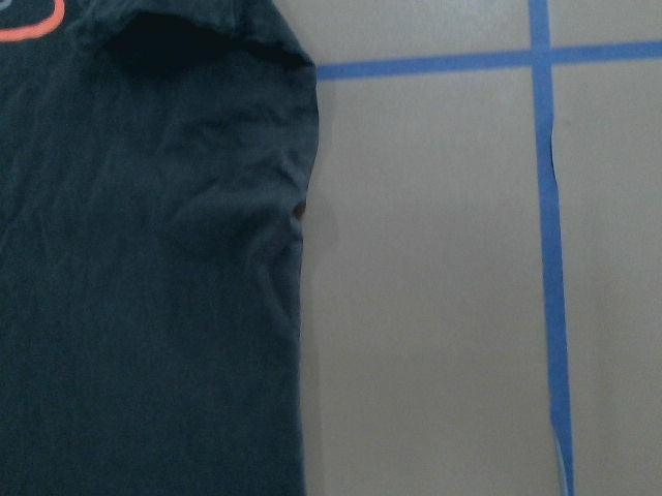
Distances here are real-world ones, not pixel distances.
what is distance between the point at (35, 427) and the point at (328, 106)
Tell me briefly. About 24.4 cm apart.
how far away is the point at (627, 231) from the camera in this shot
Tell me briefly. About 24.0 cm from the camera.
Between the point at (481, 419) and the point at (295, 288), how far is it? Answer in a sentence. It comes to 11.5 cm.
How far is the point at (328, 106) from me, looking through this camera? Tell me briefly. Maybe 26.9 cm.
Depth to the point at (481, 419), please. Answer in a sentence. It's about 23.9 cm away.
